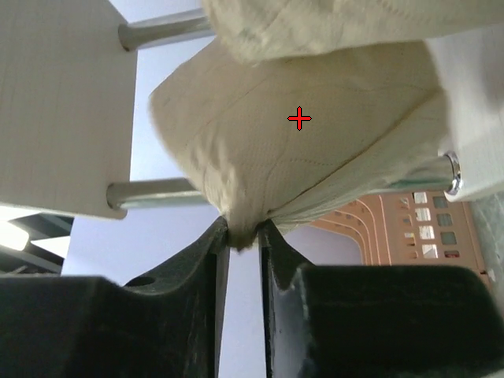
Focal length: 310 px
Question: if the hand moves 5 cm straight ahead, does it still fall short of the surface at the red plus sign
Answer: No

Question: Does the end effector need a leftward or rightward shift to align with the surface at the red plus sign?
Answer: Right

